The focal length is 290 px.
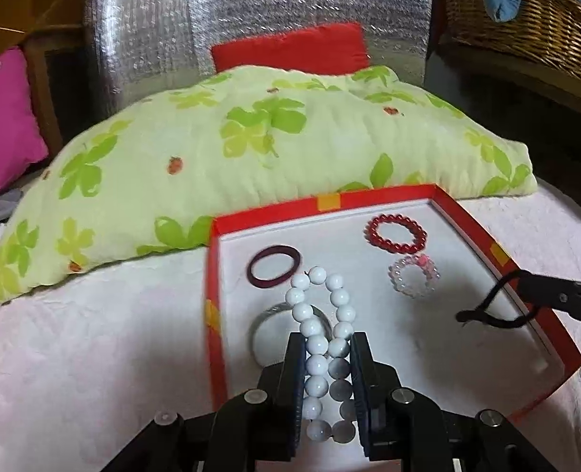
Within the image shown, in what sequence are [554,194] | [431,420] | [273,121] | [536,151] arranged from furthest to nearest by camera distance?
[536,151] → [554,194] → [273,121] → [431,420]

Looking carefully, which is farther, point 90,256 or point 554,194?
point 554,194

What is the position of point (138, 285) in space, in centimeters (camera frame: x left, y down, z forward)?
(16.4, 4.8, 27.9)

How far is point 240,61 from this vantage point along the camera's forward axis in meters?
0.673

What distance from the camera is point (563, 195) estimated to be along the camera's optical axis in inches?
15.49

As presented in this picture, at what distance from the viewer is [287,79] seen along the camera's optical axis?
490 millimetres

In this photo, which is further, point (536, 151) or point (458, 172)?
point (536, 151)

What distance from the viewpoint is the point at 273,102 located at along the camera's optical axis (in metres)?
0.345

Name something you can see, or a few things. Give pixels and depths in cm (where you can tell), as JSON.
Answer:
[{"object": "pink embossed bedspread", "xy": [77, 368]}, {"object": "red tray", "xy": [557, 344], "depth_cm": 15.4}, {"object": "red cushion", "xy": [288, 48], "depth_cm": 65.9}, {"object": "pale green pillow", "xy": [267, 149], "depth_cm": 30.0}, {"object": "wicker basket", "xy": [528, 26]}, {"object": "wooden shelf", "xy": [576, 92]}]

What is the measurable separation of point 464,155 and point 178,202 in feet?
1.148

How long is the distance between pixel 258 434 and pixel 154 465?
0.094 ft

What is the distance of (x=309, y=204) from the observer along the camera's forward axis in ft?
1.036

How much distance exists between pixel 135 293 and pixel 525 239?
46.9 centimetres

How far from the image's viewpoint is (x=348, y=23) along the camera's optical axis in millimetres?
663

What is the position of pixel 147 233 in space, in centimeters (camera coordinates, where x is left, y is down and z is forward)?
(15.3, -0.5, 28.5)

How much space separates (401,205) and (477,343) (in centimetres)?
18.9

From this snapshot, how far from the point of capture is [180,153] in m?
0.292

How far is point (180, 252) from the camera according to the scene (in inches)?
12.39
